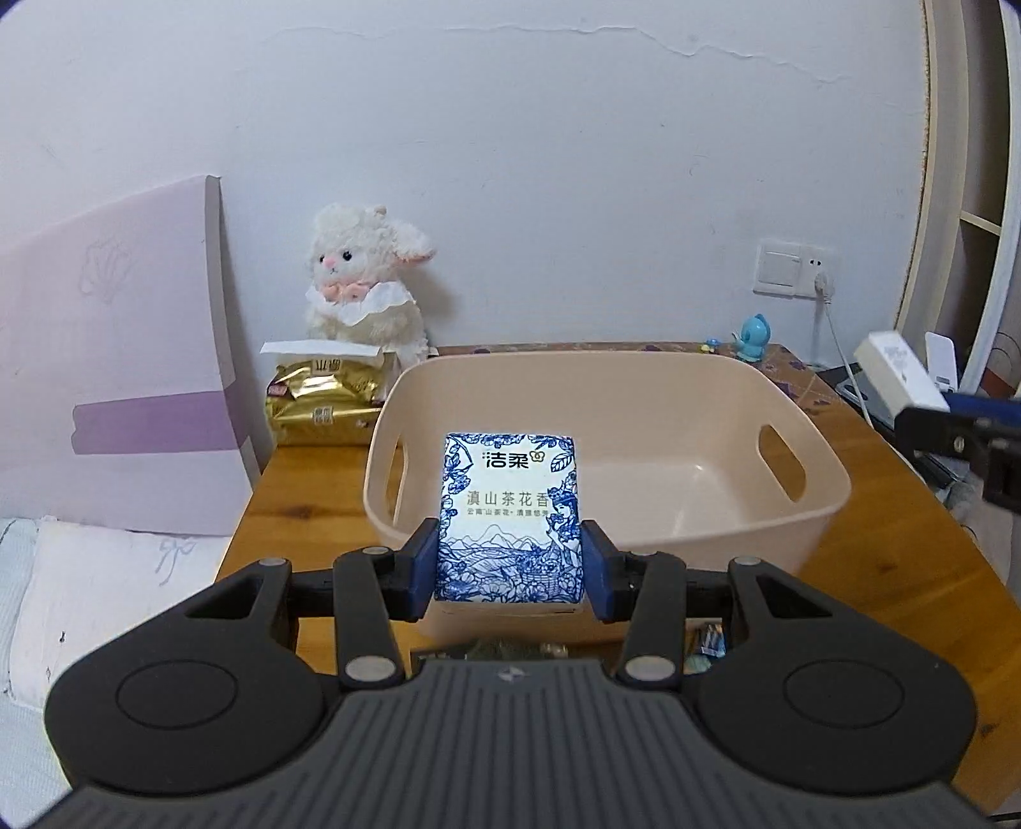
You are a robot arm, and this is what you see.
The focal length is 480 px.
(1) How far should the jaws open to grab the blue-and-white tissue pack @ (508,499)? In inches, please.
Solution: 1.7
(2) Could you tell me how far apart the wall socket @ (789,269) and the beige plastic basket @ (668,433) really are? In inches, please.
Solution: 18.0
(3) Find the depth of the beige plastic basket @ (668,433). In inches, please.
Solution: 16.8
